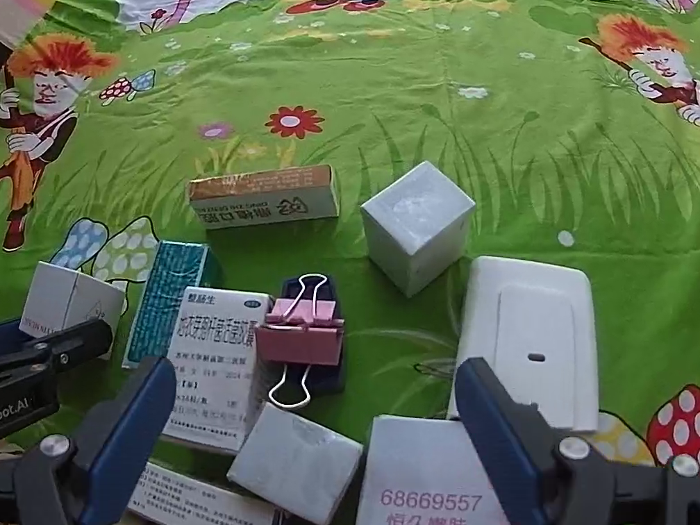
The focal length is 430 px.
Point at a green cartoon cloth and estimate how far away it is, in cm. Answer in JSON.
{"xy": [639, 119], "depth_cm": 23.7}
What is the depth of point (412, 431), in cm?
14.2
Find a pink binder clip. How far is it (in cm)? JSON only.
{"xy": [300, 330], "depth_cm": 15.7}
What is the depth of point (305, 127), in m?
0.280
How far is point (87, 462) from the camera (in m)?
0.068
